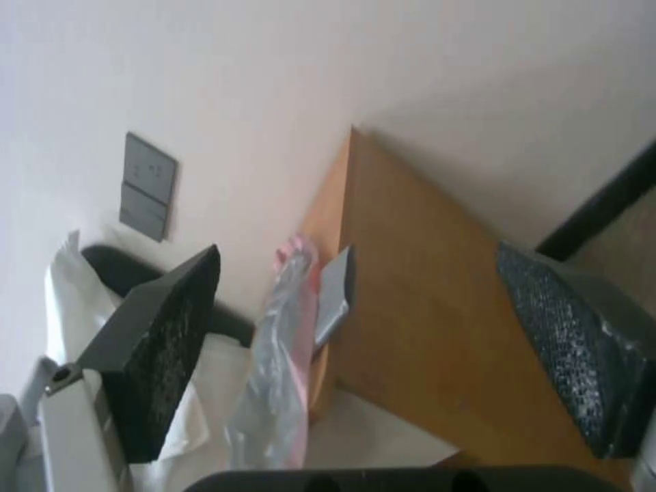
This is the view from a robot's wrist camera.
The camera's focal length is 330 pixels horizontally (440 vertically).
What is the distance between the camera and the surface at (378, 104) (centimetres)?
about 49.6 cm
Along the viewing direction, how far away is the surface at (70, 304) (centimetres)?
about 65.7 cm
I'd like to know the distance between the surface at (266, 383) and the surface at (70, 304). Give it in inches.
about 21.9 in
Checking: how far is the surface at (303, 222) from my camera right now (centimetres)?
about 62.6 cm
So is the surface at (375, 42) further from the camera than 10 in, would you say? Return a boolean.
true
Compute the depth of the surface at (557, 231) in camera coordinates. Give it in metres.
about 0.584 m
